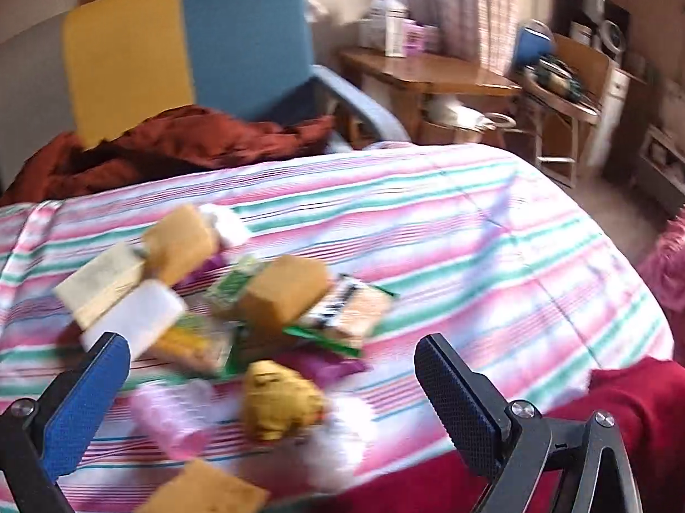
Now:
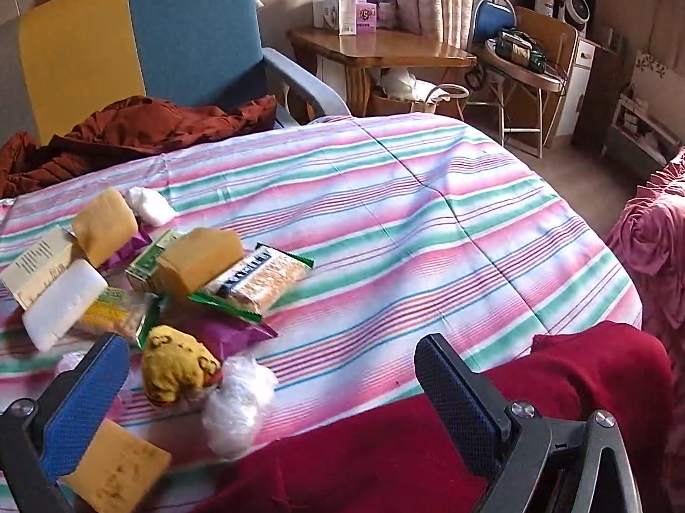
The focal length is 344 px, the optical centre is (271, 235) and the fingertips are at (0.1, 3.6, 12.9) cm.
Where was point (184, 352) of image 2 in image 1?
[294, 391]
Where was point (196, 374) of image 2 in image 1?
[305, 413]
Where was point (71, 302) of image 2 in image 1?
[143, 326]
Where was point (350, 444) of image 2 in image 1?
[461, 478]
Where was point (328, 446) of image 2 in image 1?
[446, 476]
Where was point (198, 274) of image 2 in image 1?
[292, 306]
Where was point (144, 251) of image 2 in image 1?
[223, 275]
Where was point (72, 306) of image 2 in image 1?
[144, 330]
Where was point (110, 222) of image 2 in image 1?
[186, 243]
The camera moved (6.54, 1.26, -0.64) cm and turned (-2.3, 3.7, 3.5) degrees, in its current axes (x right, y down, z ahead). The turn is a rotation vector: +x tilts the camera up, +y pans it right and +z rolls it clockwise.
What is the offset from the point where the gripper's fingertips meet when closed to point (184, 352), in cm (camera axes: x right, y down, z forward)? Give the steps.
In image 1: (294, 391)
Lens distortion: too large to triangulate
Depth ≈ 21.2 cm
Right of the camera ≈ -5.7 cm
Down from the camera ≈ 7.7 cm
From the fingertips = (right, down, depth) - fingertips = (-5.7, 7.7, 21.2) - (0.1, 3.6, 12.9) = (-5.8, 4.1, 8.3) cm
Would the fingertips close on that exact spot? no
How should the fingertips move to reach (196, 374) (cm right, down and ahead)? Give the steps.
In image 1: (305, 413)
Lens distortion: too large to triangulate
Depth ≈ 20.7 cm
Right of the camera ≈ -4.9 cm
Down from the camera ≈ 9.1 cm
From the fingertips = (right, down, depth) - fingertips = (-4.9, 9.1, 20.7) - (0.1, 3.6, 12.9) = (-5.0, 5.5, 7.8) cm
Would the fingertips close on that exact spot? no
